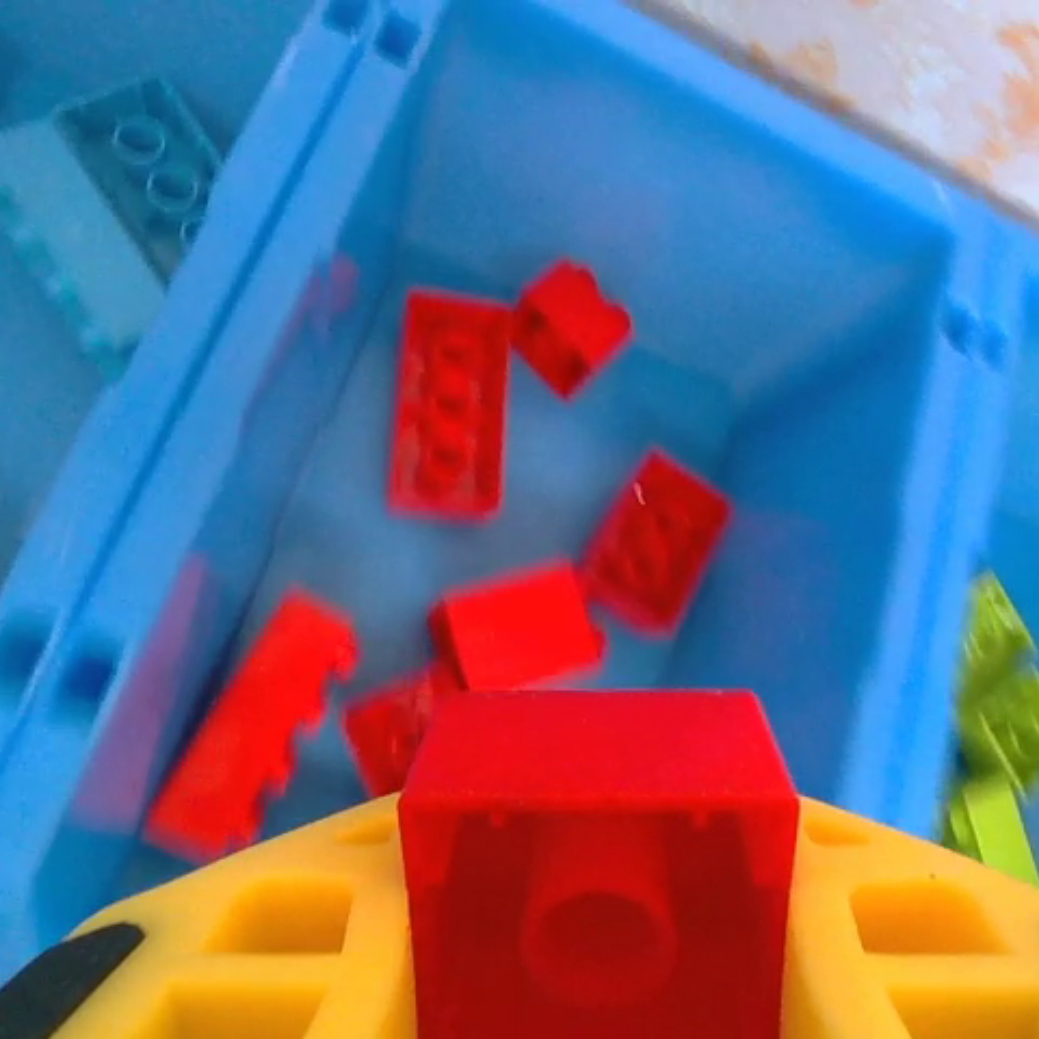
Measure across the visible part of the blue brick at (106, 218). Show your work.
Real size ≈ 6.1 cm
Endpoints: (32, 269), (213, 147)
Size in the image = √((213 − 32)² + (269 − 147)²) = 218 px
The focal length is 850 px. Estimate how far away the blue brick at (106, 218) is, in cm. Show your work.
Distance from the camera = focal length × real size ÷ size in the image = 850 × 6.1 ÷ 218 = 23.8 cm
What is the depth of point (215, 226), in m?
0.15
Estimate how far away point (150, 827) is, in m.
0.20
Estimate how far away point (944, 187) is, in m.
0.21
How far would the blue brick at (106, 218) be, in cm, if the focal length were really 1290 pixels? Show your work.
Distance from the camera = focal length × real size ÷ size in the image = 1290 × 6.1 ÷ 218 = 36.1 cm
